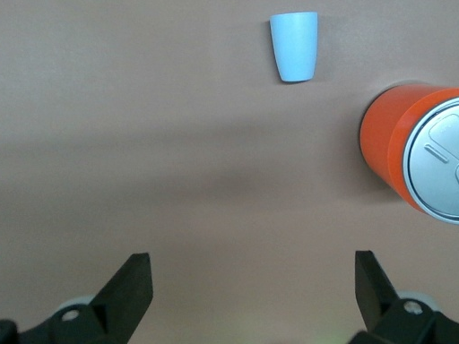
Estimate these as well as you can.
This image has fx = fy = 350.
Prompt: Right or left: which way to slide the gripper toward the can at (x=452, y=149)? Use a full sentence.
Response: With respect to the fingers, the can at (x=452, y=149) is located on the right.

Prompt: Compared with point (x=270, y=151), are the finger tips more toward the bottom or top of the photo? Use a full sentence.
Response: The finger tips are closer to the bottom edge than point (x=270, y=151).

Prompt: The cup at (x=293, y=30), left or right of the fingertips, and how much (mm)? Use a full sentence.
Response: With respect to the gripper tips, the lateral displacement of the cup at (x=293, y=30) is 41 millimeters right.

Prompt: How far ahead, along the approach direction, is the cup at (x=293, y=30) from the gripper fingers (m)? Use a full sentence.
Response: The forward distance from the fingertips along the gripper's pointing direction to the cup at (x=293, y=30) is 0.397 meters.

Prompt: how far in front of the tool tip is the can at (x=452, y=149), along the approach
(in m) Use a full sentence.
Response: Depth-wise, along the approach, the can at (x=452, y=149) lies in front of the fingers by 0.262 meters.

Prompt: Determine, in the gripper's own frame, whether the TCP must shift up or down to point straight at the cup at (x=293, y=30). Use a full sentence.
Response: For pointing at the cup at (x=293, y=30), the required vertical shift in the end effector's frame is up.

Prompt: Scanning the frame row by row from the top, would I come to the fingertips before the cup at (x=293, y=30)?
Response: No.

